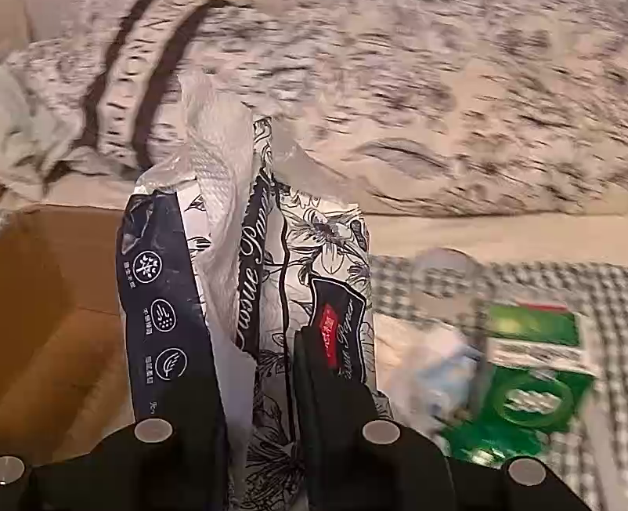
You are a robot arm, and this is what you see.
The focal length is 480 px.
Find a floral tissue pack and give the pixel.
(250, 315)

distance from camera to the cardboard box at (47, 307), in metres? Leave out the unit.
0.488

